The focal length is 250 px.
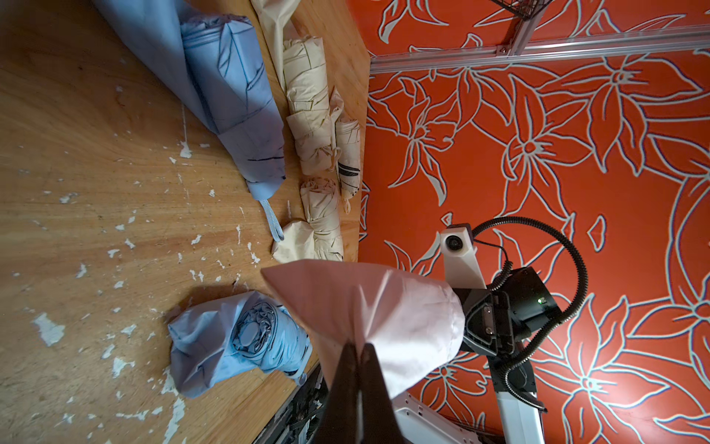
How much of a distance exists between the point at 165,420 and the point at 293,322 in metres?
0.142

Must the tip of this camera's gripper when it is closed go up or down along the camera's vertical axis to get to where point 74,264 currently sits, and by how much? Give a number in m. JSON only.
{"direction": "up", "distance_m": 0.021}

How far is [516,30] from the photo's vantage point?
60.8 centimetres

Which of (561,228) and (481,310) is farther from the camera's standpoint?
(561,228)

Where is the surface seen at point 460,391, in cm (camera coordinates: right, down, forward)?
(30.4, 49.9, 75.0)

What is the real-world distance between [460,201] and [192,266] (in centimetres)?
68.7

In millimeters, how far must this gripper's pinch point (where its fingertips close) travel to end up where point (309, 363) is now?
451

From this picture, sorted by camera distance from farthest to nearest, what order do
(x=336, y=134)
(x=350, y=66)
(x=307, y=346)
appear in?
(x=350, y=66), (x=336, y=134), (x=307, y=346)

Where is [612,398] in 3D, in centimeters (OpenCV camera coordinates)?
(64.9, 44.2, 63.6)

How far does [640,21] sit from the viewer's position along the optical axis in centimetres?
56.2

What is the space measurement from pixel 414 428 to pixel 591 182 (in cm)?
69.6

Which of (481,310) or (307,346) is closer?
(481,310)

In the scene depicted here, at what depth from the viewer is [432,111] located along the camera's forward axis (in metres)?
0.759

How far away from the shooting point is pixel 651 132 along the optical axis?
605 millimetres

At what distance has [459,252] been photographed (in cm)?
33.0

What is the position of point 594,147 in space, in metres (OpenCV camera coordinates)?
(0.604, -0.161, 0.639)

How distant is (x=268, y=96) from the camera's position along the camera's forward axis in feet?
0.814

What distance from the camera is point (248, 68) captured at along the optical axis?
0.218 m

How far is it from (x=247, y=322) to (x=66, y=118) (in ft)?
0.697

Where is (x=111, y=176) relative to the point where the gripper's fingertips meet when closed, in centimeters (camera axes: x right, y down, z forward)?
(-17.0, -7.5, 7.5)

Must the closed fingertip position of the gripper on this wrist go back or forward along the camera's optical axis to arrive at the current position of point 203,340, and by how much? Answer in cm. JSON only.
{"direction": "forward", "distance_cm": 12.7}

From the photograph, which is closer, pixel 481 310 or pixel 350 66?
pixel 481 310

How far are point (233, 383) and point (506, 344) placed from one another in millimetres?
334

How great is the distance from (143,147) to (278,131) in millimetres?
116

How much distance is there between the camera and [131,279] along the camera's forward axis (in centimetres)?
18.6

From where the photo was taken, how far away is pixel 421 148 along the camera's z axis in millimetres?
770

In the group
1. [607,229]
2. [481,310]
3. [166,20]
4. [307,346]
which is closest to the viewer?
[166,20]
